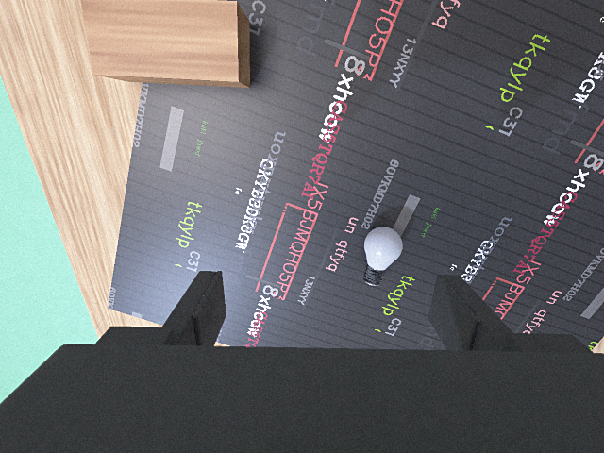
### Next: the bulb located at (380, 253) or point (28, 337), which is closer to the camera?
the bulb located at (380, 253)

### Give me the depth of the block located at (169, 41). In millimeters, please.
157 mm

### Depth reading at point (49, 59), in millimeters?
193 mm

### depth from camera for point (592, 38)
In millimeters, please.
177 mm

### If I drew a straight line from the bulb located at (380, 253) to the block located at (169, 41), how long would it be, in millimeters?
177 mm

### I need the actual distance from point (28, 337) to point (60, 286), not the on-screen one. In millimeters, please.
298 mm

